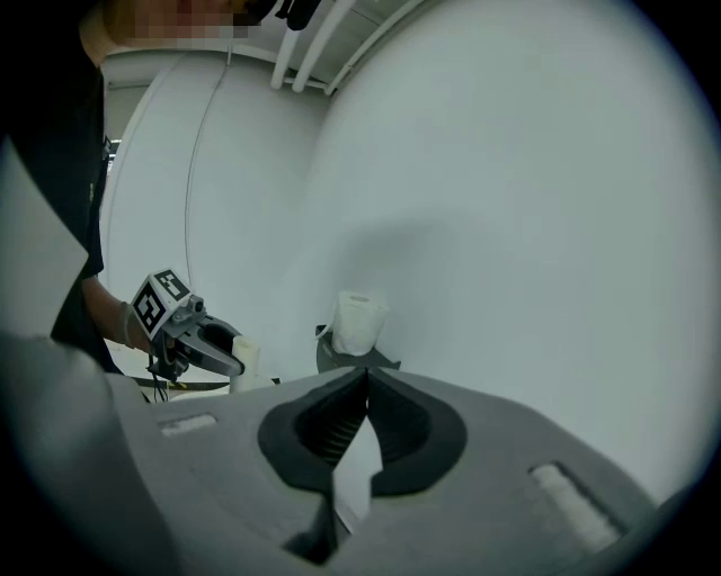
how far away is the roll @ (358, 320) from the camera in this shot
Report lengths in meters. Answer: The distance between the camera and the roll @ (358, 320) comes out to 0.307 m.
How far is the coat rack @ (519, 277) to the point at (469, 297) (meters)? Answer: This image doesn't seem to have a coat rack in it.
